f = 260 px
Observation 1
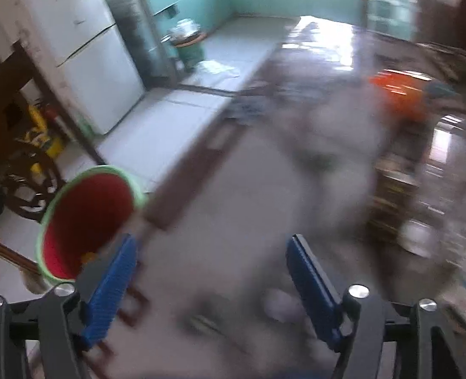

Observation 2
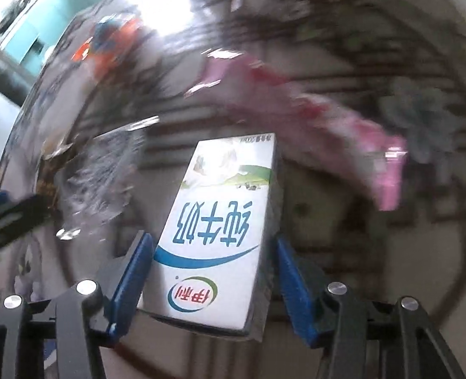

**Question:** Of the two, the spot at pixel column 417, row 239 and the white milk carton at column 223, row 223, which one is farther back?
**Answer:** the spot at pixel column 417, row 239

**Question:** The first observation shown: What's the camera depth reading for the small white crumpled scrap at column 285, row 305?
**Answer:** 219 mm

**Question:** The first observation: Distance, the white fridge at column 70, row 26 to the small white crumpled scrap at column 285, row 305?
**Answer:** 1601 mm

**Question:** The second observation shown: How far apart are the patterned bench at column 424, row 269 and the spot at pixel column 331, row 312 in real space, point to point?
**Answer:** 112 mm

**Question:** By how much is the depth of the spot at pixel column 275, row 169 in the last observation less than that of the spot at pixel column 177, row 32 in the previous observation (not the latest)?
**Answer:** 1508 mm

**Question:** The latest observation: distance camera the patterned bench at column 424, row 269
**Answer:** 131 mm

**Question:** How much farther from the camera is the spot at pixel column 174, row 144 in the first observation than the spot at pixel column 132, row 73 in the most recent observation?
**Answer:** 1153 mm

